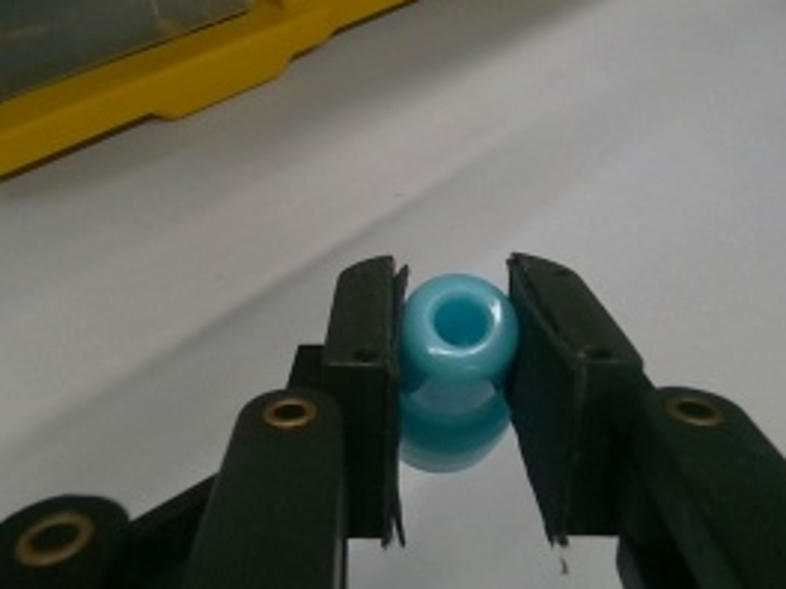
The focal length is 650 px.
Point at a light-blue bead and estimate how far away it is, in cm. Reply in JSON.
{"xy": [459, 328], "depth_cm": 9.6}
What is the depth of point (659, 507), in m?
0.07
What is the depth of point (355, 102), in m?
0.27
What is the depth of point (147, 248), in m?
0.21
